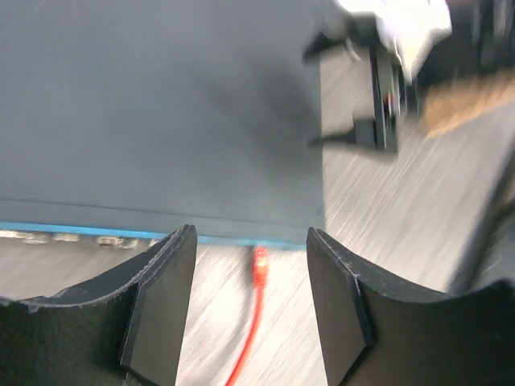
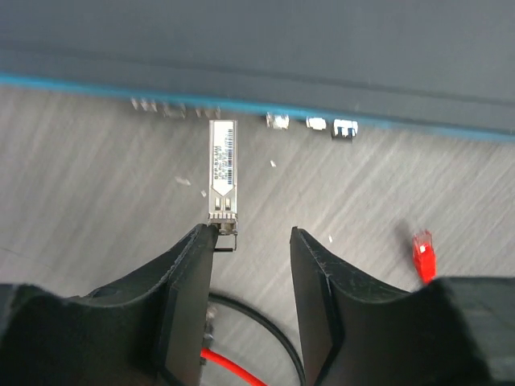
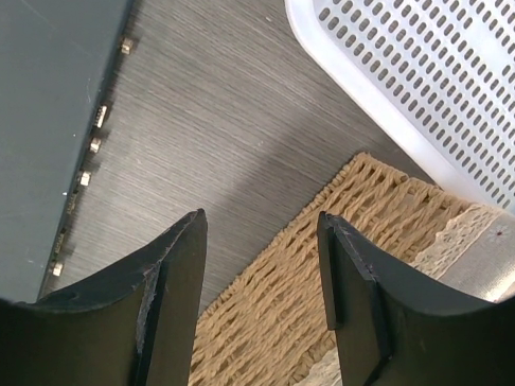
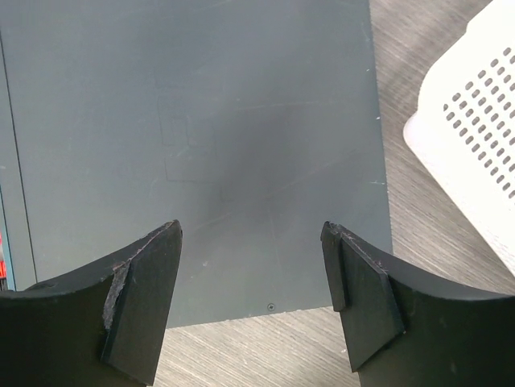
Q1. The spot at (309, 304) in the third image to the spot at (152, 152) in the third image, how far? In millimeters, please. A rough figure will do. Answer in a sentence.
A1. The direct distance between the spot at (309, 304) in the third image and the spot at (152, 152) in the third image works out to 154 mm.

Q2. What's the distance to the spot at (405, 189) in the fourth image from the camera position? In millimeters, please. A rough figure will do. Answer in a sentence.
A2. The camera is separated from the spot at (405, 189) in the fourth image by 290 mm.

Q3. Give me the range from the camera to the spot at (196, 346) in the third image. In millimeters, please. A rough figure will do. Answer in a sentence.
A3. The distance between the lens and the spot at (196, 346) in the third image is 325 mm.

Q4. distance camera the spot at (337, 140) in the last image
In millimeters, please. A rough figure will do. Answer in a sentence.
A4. From the lens, the spot at (337, 140) in the last image is about 239 mm away.

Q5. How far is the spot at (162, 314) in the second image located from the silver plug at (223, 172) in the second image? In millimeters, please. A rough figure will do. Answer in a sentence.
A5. As the crow flies, the spot at (162, 314) in the second image to the silver plug at (223, 172) in the second image is 93 mm.

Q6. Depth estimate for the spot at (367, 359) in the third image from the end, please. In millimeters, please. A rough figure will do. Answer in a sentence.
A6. The distance between the camera and the spot at (367, 359) in the third image from the end comes out to 57 mm.

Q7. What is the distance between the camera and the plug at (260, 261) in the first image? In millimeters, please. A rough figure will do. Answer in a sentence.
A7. The estimated depth of the plug at (260, 261) in the first image from the camera is 304 mm.

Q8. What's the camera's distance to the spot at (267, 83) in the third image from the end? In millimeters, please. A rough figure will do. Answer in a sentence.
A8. The spot at (267, 83) in the third image from the end sits 175 mm from the camera.

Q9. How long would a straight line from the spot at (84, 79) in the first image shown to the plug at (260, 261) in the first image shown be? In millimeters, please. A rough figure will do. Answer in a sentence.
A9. A straight line from the spot at (84, 79) in the first image shown to the plug at (260, 261) in the first image shown would be 221 mm long.

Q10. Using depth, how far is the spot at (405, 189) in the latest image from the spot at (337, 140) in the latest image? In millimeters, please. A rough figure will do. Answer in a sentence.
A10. The spot at (405, 189) in the latest image and the spot at (337, 140) in the latest image sit about 99 mm from each other.

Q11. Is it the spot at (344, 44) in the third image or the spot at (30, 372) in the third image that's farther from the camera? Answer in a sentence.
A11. Comparing the spot at (344, 44) in the third image with the spot at (30, 372) in the third image, the object at greater depth is the spot at (344, 44) in the third image.

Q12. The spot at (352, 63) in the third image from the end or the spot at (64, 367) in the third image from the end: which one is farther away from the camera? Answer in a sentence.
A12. When the spot at (352, 63) in the third image from the end and the spot at (64, 367) in the third image from the end are compared by camera distance, the farther is the spot at (352, 63) in the third image from the end.

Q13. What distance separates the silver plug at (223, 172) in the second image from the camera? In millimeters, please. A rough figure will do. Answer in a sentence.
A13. Relative to the camera, the silver plug at (223, 172) in the second image sits at a depth of 154 mm.

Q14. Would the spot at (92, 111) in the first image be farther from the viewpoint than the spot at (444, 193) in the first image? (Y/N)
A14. N

